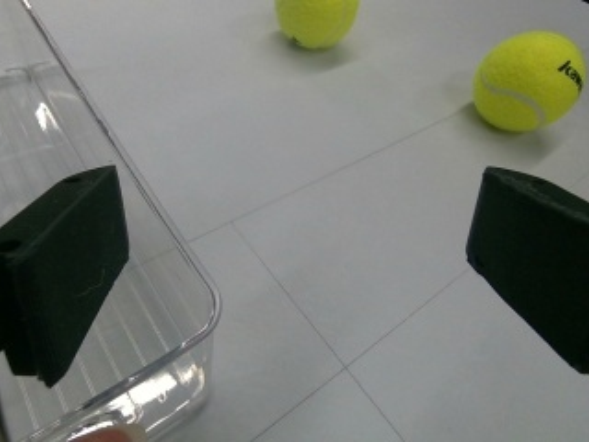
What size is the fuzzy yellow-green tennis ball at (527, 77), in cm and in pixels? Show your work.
Real size ≈ 6.3 cm
Opposite edges: (511, 37), (546, 124)
Size in the image = √((546 − 511)² + (124 − 37)²) = 94 px
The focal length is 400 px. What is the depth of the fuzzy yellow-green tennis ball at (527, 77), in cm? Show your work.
Distance = focal length × real size ÷ size in the image = 400 × 6.3 ÷ 94 = 26.8 cm
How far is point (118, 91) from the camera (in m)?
0.268
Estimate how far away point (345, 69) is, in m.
0.319
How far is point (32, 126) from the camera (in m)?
0.238
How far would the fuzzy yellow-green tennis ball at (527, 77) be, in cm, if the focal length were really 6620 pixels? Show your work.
Distance = focal length × real size ÷ size in the image = 6620 × 6.3 ÷ 94 = 443.7 cm
